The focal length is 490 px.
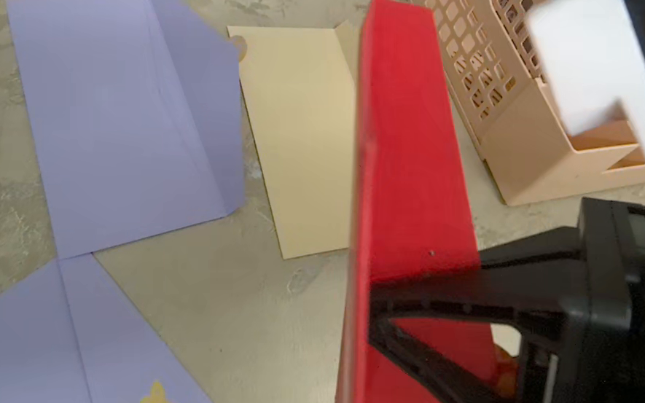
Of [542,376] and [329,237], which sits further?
[329,237]

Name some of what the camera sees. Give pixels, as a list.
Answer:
- red sheet (411, 181)

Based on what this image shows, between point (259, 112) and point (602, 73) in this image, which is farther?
point (259, 112)

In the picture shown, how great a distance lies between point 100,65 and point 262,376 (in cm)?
25.6

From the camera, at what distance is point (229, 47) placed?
1.436 ft

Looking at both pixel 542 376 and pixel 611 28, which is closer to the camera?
pixel 611 28

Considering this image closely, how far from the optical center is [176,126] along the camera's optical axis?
0.386m

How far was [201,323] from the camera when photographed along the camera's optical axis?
32.7 cm

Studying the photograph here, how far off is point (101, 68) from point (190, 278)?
0.178m

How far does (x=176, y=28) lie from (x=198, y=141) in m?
0.112

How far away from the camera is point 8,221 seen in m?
0.323

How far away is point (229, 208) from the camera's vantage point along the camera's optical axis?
36.7 centimetres

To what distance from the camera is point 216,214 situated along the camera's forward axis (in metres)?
0.362

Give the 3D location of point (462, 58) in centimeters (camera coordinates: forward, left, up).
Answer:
(48.0, -14.2, 13.5)

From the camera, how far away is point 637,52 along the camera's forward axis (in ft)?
0.322

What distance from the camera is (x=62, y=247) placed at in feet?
1.061

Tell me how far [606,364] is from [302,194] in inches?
11.29

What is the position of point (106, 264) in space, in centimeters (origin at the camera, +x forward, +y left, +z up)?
(32.7, 13.8, -3.7)
